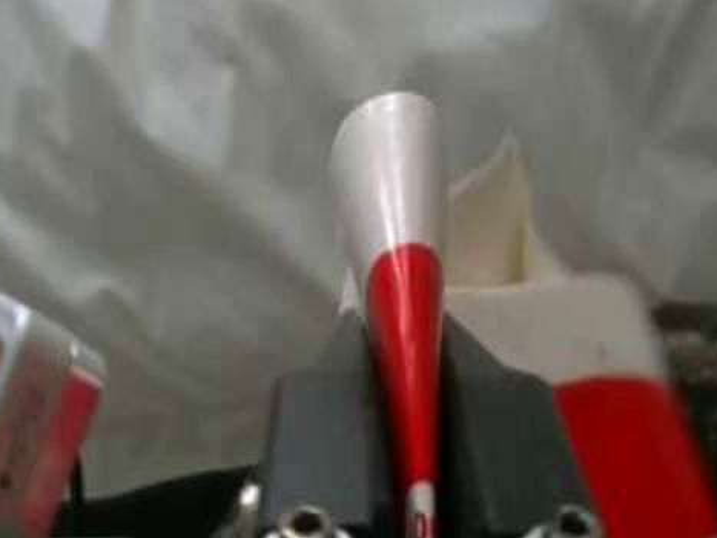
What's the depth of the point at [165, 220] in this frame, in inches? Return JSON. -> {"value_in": 16.1}
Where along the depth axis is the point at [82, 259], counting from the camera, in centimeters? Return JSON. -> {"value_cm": 42.5}
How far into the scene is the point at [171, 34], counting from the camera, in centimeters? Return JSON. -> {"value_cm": 39.1}
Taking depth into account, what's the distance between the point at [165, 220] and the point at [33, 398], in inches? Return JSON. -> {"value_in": 9.3}
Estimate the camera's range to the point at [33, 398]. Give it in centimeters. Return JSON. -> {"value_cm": 17.9}
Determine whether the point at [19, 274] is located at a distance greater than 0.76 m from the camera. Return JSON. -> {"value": false}
